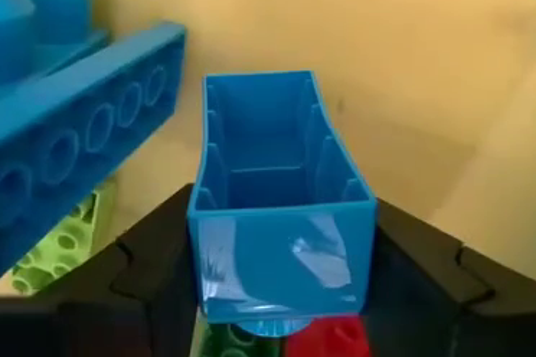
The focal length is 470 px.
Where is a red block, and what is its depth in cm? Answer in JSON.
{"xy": [327, 354], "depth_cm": 13.8}
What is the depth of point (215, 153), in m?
0.107
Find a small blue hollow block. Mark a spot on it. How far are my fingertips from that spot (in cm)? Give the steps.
Where the fingertips would meet: at (277, 203), depth: about 10.9 cm
Small blue hollow block: at (270, 254), depth: about 8.1 cm
Forward = object depth - fingertip depth = 8.1 - 10.9 = -2.8 cm
Right of the fingertips: about -0.4 cm
Down from the fingertips: about 0.4 cm
Straight-line distance = sqrt(forward^2 + right^2 + down^2) = sqrt((-2.8)^2 + (-0.4)^2 + 0.4^2) = 2.9 cm
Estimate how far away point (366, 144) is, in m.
0.163
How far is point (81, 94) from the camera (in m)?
0.102
